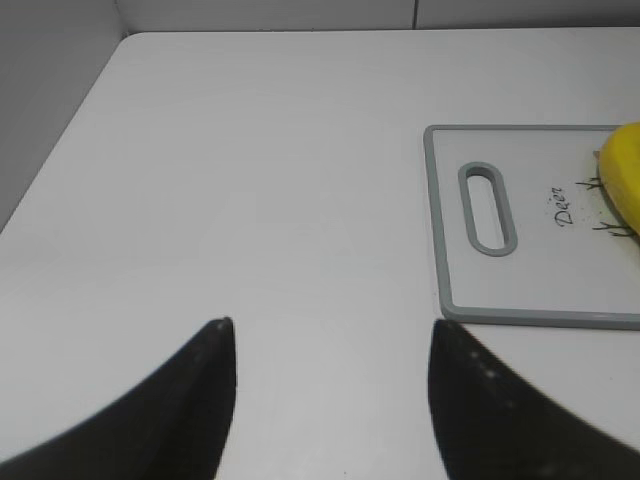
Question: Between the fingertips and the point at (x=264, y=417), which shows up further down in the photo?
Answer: The point at (x=264, y=417)

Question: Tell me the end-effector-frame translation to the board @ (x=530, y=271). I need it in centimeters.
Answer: right 16.0, down 9.8, forward 25.0

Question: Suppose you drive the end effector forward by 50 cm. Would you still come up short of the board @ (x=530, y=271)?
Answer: Nope

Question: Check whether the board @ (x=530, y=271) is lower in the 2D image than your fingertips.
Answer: Nope

